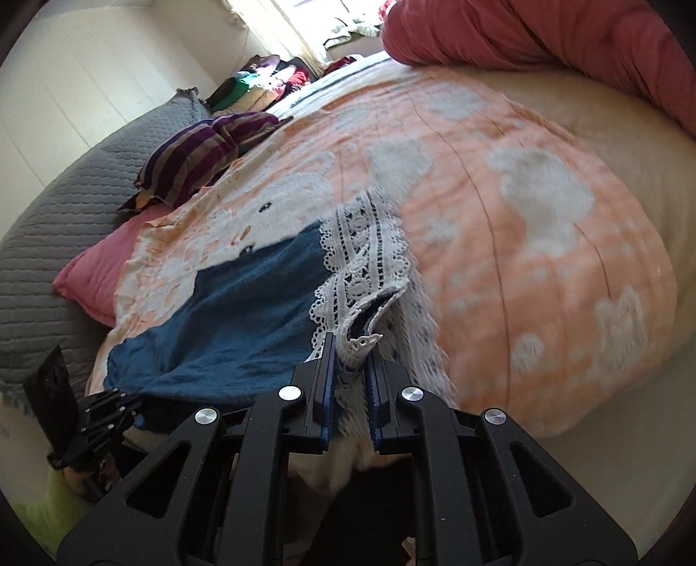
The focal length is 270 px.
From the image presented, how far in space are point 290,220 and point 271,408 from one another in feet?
1.078

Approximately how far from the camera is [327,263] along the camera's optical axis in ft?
0.695

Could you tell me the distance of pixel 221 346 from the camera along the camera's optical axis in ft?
0.780

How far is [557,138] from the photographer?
0.639 feet

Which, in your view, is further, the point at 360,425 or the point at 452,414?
the point at 360,425

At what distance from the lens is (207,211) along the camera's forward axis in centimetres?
64.6

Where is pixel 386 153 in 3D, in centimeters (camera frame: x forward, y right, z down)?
(35.3, 5.5, -18.5)

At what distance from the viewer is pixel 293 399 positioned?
0.074 m

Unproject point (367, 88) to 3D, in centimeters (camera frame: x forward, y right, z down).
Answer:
(63.2, 5.7, -55.8)

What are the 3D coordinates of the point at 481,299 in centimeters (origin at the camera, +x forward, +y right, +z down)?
(15.4, 8.3, 1.1)

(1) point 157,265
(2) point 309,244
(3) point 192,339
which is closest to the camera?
(2) point 309,244

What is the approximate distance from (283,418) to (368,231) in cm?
16.5

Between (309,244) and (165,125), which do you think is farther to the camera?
(165,125)

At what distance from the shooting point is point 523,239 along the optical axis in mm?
159

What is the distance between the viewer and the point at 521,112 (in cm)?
25.1

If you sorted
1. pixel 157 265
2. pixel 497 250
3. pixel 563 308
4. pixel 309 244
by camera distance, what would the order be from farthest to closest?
1. pixel 157 265
2. pixel 309 244
3. pixel 497 250
4. pixel 563 308

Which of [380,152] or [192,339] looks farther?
[380,152]

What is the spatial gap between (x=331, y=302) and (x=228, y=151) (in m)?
0.903

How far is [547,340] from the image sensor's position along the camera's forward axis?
12.3 cm

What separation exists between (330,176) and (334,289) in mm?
281

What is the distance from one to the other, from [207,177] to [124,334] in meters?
0.562

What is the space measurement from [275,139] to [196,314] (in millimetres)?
562

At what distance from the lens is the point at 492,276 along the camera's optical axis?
0.516 feet
